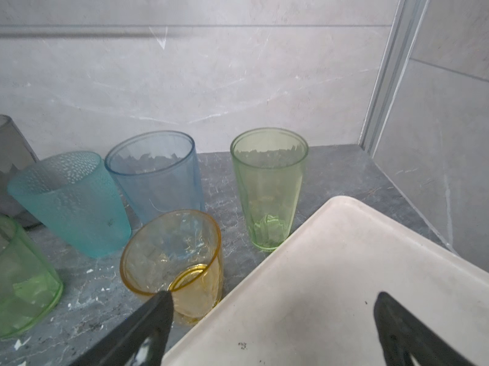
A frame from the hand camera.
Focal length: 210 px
In the image, the sideways direction away from the tray located at (295,315) for the gripper is left.
Since the teal tumbler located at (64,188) won't move, the tray located at (295,315) must go to the left in the image to meet it.
The answer for where the teal tumbler is vertically in the image relative to the tray located at (295,315) is up.
